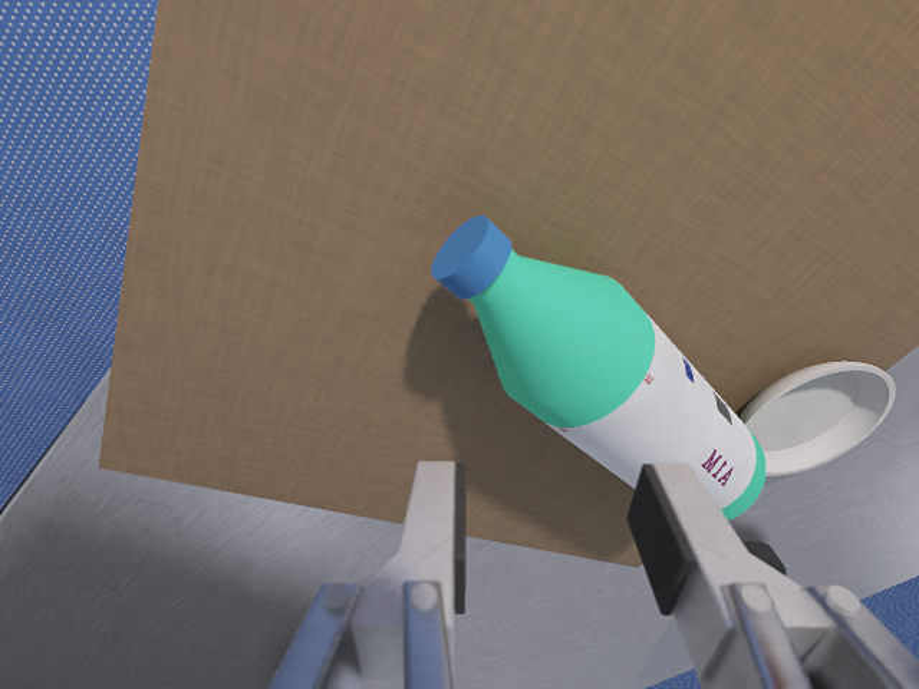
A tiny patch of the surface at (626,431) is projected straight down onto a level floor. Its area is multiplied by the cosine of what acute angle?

about 4 deg

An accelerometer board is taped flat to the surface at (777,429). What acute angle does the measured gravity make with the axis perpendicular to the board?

about 0 deg

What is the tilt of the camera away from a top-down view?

about 37 deg

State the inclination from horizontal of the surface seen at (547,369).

about 29 deg

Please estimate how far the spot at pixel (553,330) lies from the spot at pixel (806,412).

about 24 cm

